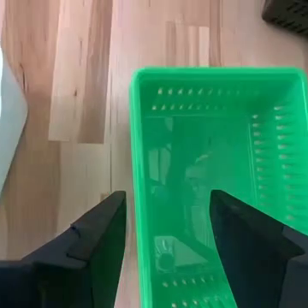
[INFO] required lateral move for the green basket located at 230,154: right
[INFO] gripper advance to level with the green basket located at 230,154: 13 centimeters
